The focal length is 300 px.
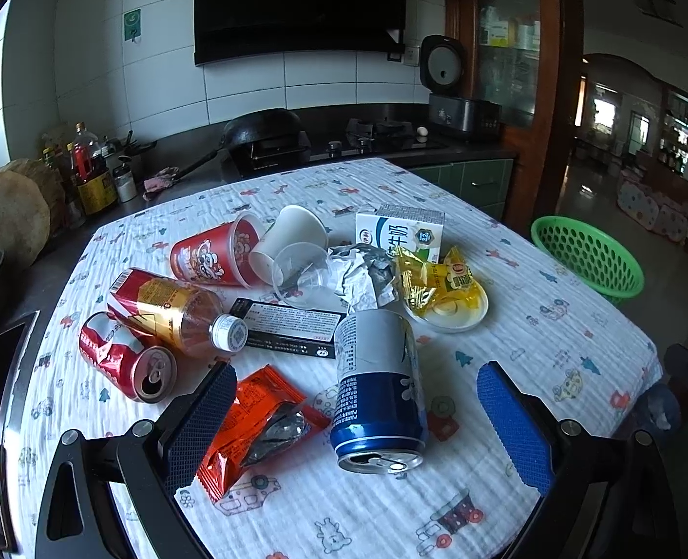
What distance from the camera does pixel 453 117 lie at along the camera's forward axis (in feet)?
3.52

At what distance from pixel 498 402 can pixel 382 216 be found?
292 millimetres

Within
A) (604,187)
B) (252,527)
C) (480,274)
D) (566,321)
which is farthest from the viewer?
(604,187)

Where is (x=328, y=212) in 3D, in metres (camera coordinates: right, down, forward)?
(-0.027, -0.116, 0.515)

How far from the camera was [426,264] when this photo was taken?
266 millimetres

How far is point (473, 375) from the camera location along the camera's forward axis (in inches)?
9.69

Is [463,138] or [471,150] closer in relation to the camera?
[471,150]

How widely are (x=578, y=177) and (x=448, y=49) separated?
12.894ft

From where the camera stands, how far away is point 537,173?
1.05 metres

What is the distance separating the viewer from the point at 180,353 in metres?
0.28

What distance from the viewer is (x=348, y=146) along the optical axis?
97.0 centimetres

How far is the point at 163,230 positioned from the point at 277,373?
427mm

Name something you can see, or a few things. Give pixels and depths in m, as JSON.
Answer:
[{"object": "blue-white can", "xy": [380, 389], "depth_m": 0.175}]

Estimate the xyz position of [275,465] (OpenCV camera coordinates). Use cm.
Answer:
(-5.3, 13.9, 19.1)

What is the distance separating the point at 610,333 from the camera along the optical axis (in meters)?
0.26

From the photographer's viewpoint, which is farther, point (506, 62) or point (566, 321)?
point (506, 62)

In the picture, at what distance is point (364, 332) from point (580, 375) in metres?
0.23

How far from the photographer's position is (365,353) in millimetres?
196
